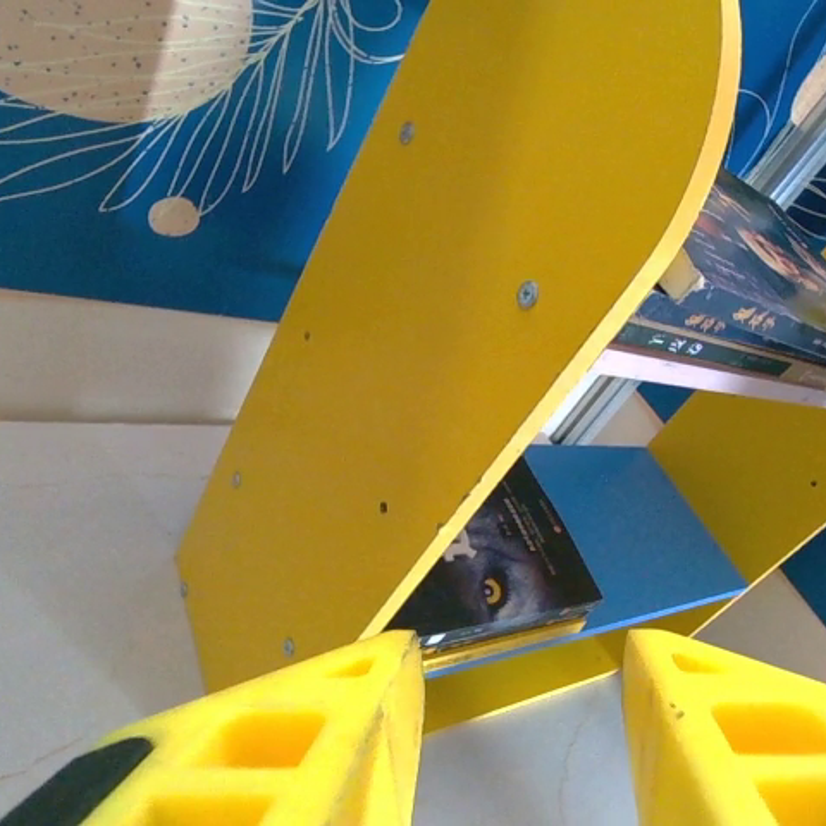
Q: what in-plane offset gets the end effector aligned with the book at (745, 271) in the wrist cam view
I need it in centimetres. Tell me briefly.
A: 9.5 centimeters right and 0.3 centimeters up should do it.
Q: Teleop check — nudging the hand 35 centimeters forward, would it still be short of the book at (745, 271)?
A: No.
